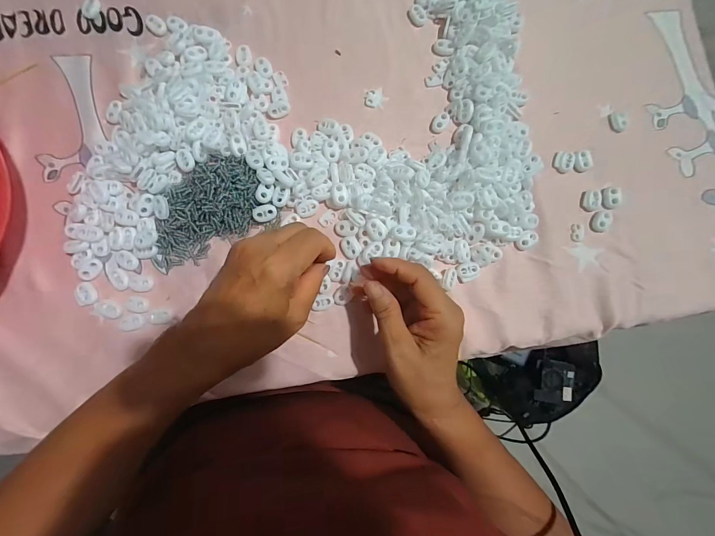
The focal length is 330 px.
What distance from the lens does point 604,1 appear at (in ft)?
1.160

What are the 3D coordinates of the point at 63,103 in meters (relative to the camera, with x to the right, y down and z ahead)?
(-0.293, -0.164, 0.323)

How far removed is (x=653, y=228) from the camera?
12.98 inches

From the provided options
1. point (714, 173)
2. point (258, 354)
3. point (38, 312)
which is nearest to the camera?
point (258, 354)

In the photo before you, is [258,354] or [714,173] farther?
[714,173]

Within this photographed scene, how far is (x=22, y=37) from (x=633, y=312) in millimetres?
667

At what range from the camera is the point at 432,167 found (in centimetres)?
32.4

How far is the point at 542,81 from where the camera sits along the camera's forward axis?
0.381 metres

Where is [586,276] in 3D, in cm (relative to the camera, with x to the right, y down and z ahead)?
(22.6, 0.8, 32.7)

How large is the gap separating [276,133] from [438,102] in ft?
0.555

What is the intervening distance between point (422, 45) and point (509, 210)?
0.197 m

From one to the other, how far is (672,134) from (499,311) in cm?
26.2

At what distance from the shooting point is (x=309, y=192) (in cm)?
31.8

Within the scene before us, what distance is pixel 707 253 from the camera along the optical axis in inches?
13.13

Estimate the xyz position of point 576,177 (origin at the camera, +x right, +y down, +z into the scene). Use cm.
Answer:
(22.2, -9.2, 33.5)

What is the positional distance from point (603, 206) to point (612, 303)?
97 mm

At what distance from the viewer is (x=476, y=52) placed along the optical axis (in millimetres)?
332

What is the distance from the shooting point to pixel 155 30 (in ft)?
1.082

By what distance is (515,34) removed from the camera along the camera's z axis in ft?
1.125

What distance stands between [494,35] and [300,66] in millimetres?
198

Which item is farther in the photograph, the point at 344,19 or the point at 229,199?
the point at 344,19

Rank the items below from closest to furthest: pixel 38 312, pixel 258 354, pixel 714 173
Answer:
pixel 258 354, pixel 38 312, pixel 714 173
